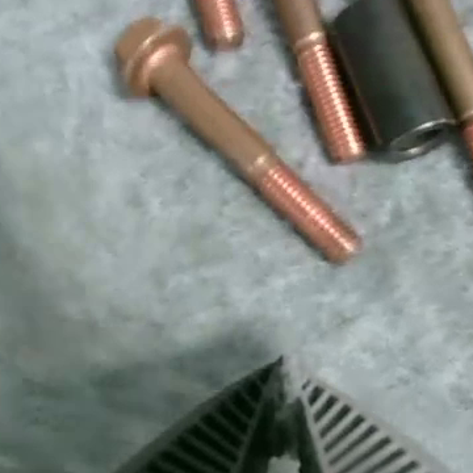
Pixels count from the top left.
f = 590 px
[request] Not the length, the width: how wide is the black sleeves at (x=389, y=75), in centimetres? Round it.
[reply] 2 cm wide.
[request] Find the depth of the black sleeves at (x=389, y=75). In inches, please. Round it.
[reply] 5 in.
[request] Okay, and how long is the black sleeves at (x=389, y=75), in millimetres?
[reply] That's around 35 mm.
